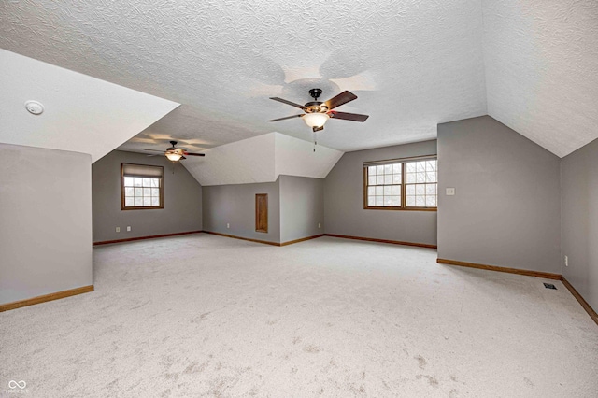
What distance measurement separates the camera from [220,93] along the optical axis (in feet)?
9.73

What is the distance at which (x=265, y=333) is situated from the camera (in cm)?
217

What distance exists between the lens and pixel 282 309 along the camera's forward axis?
103 inches

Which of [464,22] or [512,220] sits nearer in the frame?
[464,22]

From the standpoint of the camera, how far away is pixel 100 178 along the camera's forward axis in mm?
6137

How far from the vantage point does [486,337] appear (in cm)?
207

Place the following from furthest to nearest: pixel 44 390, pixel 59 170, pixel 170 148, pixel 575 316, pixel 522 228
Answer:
pixel 170 148
pixel 522 228
pixel 59 170
pixel 575 316
pixel 44 390

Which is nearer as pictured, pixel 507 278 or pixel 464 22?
pixel 464 22

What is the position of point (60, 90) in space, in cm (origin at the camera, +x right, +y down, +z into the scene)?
(-243, -111, 249)

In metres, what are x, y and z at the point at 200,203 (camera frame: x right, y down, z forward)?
(-3.34, 0.14, 8.30)

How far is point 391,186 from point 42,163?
6.29 meters

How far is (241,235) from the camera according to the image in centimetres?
695

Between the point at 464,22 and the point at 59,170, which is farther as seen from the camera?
the point at 59,170

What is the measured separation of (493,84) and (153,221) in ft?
26.1

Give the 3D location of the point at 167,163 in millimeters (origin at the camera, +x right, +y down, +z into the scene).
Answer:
(-3953, -1083, 7379)

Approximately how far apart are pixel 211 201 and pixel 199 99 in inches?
206

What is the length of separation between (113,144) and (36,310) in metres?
2.08

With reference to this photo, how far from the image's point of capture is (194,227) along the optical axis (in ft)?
26.6

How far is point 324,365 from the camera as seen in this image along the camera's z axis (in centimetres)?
175

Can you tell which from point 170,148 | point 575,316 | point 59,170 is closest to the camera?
point 575,316

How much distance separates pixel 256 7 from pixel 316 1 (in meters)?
0.39

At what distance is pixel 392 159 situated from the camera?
599 cm

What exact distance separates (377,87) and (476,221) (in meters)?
2.77
